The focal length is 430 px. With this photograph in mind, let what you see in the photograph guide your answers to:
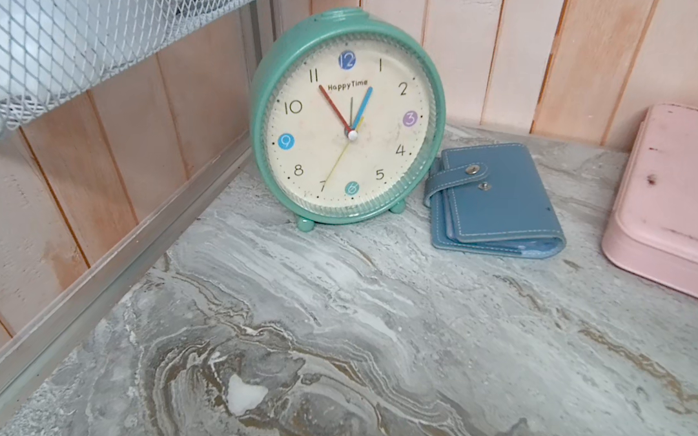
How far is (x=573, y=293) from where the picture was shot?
261 mm

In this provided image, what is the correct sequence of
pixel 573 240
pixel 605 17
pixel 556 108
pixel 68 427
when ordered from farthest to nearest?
pixel 556 108, pixel 605 17, pixel 573 240, pixel 68 427

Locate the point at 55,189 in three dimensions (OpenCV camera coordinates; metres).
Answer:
(-0.209, -0.019, 0.306)

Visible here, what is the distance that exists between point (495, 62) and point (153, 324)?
0.365 meters

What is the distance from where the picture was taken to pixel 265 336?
240mm

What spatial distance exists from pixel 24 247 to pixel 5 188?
4.2 centimetres

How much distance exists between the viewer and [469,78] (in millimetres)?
437

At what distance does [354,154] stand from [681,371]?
0.211 metres

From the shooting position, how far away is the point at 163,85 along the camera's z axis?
0.372m

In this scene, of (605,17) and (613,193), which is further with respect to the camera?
(605,17)

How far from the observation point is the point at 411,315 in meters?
0.250

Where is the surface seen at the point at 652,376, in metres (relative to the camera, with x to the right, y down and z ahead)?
(0.153, 0.076, 0.221)

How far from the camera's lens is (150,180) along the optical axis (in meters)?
0.387

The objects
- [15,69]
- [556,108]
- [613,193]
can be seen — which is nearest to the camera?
[15,69]

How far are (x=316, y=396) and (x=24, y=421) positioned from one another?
0.461 feet

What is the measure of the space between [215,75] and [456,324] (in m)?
0.323

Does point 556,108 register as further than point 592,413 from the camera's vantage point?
Yes

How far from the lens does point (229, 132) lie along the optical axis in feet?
1.529

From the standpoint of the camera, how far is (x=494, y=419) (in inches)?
8.06

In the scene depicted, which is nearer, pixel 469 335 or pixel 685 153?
pixel 469 335

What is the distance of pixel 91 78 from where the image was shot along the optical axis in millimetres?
172

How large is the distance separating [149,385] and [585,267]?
26.2cm

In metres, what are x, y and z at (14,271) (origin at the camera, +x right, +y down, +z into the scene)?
(-0.226, 0.034, 0.289)
